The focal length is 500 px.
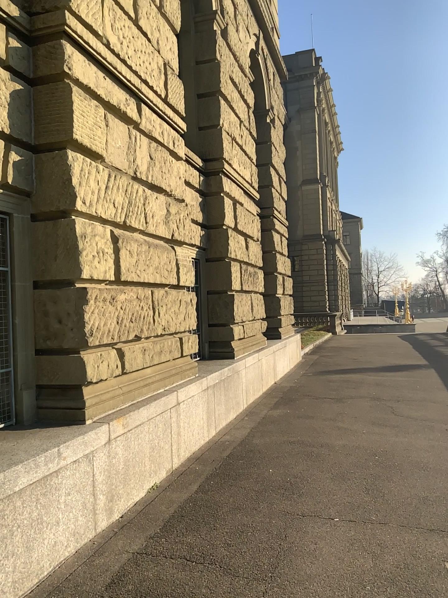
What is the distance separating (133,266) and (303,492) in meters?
2.36

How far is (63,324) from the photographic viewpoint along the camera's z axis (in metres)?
3.69

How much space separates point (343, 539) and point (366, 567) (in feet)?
1.11

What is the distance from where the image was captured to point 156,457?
13.8ft

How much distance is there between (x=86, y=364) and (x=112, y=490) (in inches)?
36.4

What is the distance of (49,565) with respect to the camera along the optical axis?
2873 millimetres

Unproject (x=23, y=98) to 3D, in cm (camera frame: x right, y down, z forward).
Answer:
(-146, -142, 364)

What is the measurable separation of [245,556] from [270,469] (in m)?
1.50

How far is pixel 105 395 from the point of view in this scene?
12.7ft

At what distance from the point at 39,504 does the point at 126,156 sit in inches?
117

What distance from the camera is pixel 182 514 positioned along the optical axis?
3646 millimetres

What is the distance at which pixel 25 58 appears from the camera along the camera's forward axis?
3656 mm

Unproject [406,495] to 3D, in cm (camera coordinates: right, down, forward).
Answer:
(145, 160, 392)

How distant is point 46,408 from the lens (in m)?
3.67

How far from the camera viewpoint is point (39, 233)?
367 centimetres

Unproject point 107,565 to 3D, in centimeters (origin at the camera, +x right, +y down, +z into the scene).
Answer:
(-69, 162, 294)

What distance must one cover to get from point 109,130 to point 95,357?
198 centimetres

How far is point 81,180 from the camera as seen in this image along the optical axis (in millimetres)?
3795
